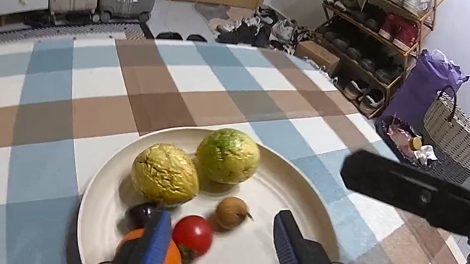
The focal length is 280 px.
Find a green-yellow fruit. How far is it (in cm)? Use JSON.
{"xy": [227, 155], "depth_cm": 21.6}
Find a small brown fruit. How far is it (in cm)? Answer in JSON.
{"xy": [231, 212], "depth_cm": 20.6}
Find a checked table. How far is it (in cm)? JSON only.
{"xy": [48, 113], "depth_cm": 25.0}
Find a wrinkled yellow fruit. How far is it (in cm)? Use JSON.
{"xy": [165, 173], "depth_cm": 18.7}
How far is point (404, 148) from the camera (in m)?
0.724
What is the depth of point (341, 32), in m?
1.564
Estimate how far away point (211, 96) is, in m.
0.350
